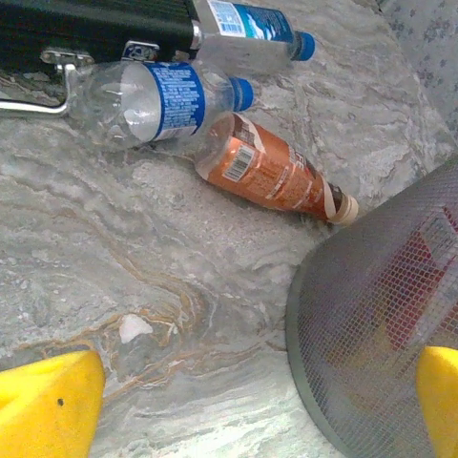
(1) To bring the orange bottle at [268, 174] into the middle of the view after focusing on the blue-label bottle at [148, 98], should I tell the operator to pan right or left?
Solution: right
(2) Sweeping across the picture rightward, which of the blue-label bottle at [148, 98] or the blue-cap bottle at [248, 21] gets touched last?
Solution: the blue-cap bottle
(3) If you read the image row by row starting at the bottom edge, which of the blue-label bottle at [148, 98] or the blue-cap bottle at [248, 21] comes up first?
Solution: the blue-label bottle
